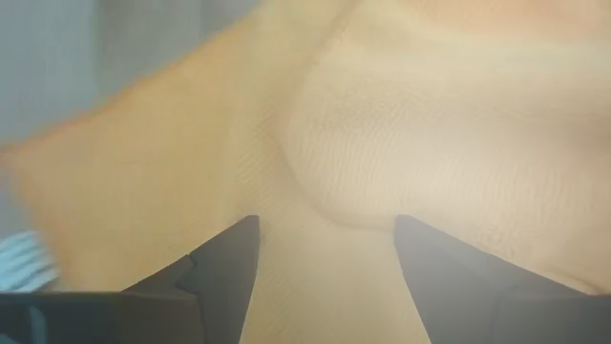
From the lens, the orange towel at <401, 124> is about 105 mm away.
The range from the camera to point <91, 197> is 113 mm.
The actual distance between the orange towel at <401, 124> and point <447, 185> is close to 26 mm.
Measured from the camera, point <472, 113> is 101 mm away.
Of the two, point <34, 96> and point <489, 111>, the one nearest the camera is point <489, 111>.
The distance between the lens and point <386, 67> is 105 mm.
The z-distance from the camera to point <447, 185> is 105 mm.
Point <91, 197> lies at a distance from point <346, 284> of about 98 mm.
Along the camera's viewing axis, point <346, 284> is 109 mm out.
